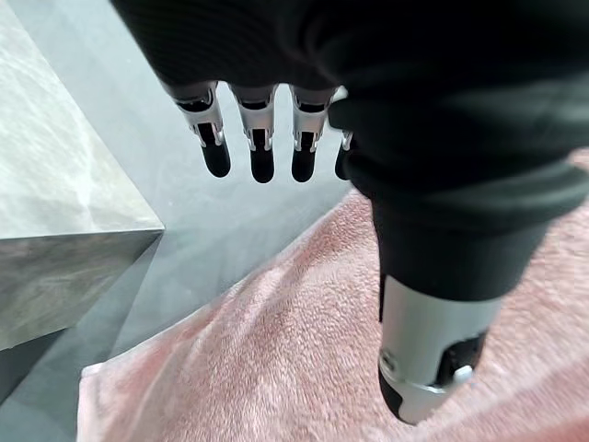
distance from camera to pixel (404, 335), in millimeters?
68 mm.
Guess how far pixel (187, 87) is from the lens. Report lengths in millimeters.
101 mm.
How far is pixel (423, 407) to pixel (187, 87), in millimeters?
125 mm.
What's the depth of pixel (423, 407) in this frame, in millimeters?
79 mm.
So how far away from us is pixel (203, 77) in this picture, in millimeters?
81 mm.
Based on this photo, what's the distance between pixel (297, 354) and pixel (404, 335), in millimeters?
113 mm.
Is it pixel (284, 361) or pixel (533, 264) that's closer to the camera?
Pixel (533, 264).
